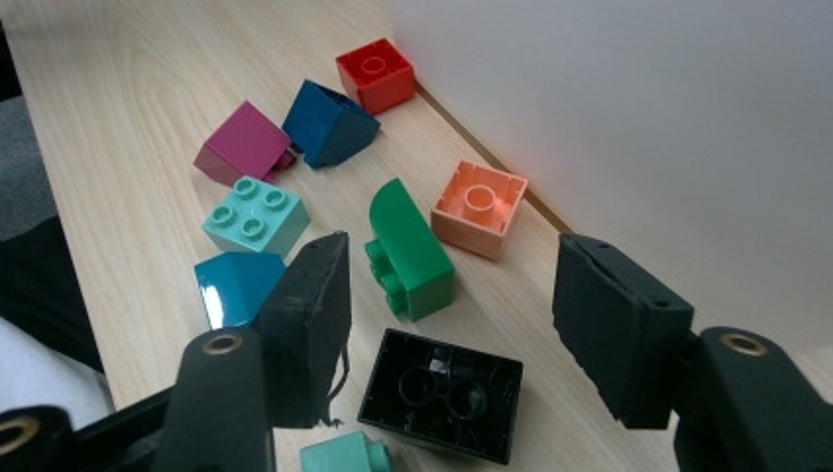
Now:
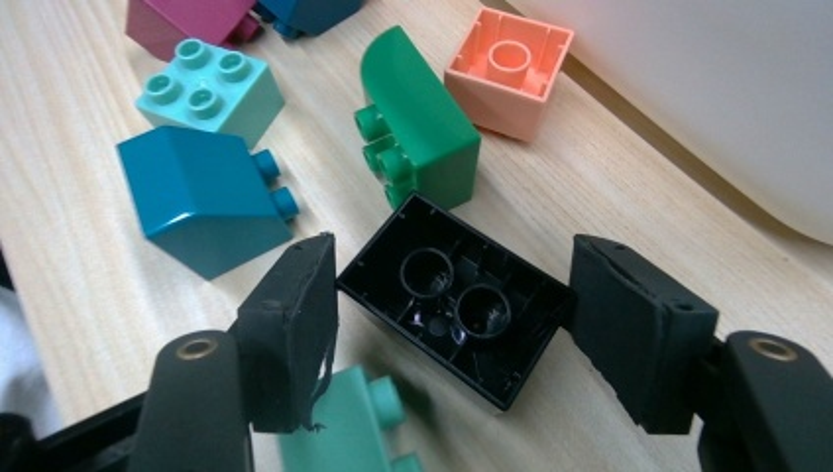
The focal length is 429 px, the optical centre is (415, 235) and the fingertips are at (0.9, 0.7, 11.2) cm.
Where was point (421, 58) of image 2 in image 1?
[413, 204]
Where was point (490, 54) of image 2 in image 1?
[465, 196]
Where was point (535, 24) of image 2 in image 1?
[499, 173]
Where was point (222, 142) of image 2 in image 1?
[267, 261]
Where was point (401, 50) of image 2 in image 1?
[398, 198]
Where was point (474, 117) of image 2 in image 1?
[455, 242]
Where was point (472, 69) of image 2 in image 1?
[452, 209]
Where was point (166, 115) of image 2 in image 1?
[224, 235]
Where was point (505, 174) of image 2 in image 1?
[478, 283]
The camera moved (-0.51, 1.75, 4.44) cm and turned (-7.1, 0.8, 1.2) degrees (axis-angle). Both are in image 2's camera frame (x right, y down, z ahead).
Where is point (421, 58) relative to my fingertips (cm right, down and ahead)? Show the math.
Match in image 1: (413, 204)
Lens distortion: small
With the camera's turn undone = (413, 204) rotated by (7.1, -0.8, -1.2) degrees = (406, 150)
Disparity in y = 150 - 58 = 92 px
Pixels from centre = 150 - 235 = -85 px
Depth = (focal length * move down - pixels from centre * move ahead) / disparity = (429 * 1.75 - (-85) * 4.44) / 92 = (750.75 - (-377.4)) / 92 = 1128.15 / 92 = 12.3 cm
Right of the camera = (x - centre x) * depth / focal length = (421 - 415) * 12.3 / 429 = 0.2 cm
Down from the camera = (y - centre y) * depth / focal length = (58 - 235) * 12.3 / 429 = -5.1 cm
Offset = (right, down, depth) - fingertips = (0.2, -5.1, 12.3) - (0.9, 0.7, 11.2) = (-0.7, -5.8, 1.1) cm
Between the fingers? no
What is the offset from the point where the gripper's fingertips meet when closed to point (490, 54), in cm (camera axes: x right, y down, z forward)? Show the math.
Match in image 1: (465, 196)
Lens distortion: small
With the camera's turn undone = (465, 196) rotated by (7.1, -0.8, -1.2) degrees = (458, 141)
Disparity in y = 141 - 54 = 87 px
Pixels from centre = 141 - 235 = -94 px
Depth = (focal length * move down - pixels from centre * move ahead) / disparity = (429 * 1.75 - (-94) * 4.44) / 87 = (750.75 - (-417.36)) / 87 = 1168.11 / 87 = 13.4 cm
Right of the camera = (x - centre x) * depth / focal length = (490 - 415) * 13.4 / 429 = 2.3 cm
Down from the camera = (y - centre y) * depth / focal length = (54 - 235) * 13.4 / 429 = -5.7 cm
Offset = (right, down, depth) - fingertips = (2.3, -5.7, 13.4) - (0.9, 0.7, 11.2) = (1.4, -6.4, 2.2) cm
Between the fingers? no
